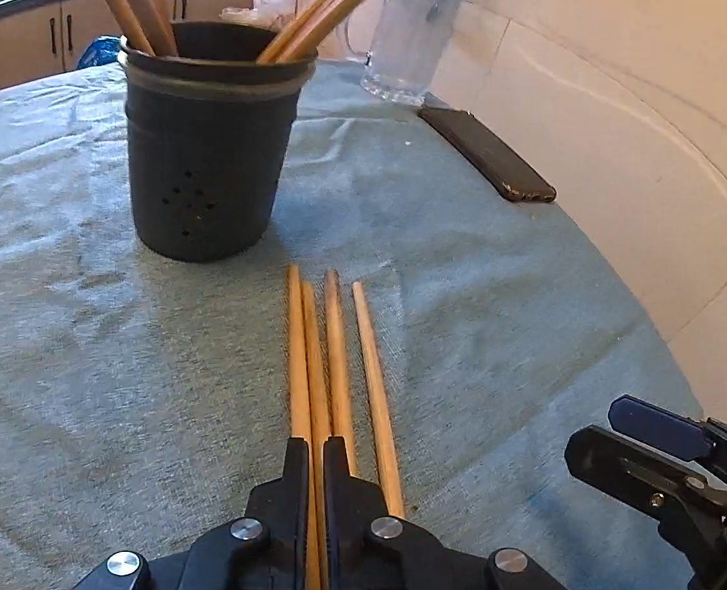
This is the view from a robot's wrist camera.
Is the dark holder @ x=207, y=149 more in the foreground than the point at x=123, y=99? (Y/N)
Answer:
Y
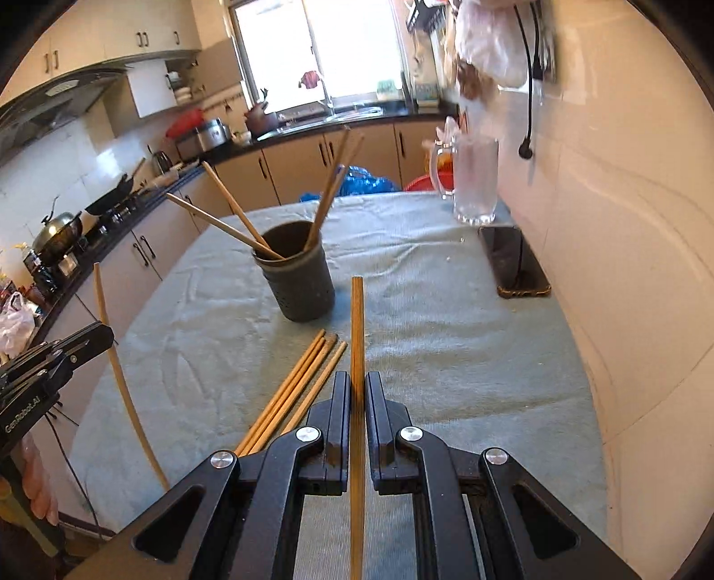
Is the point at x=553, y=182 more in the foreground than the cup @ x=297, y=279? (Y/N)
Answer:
N
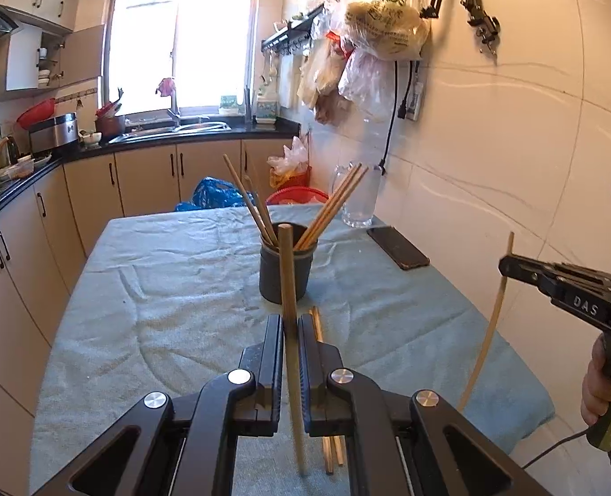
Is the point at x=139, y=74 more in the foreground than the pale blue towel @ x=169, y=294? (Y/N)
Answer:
N
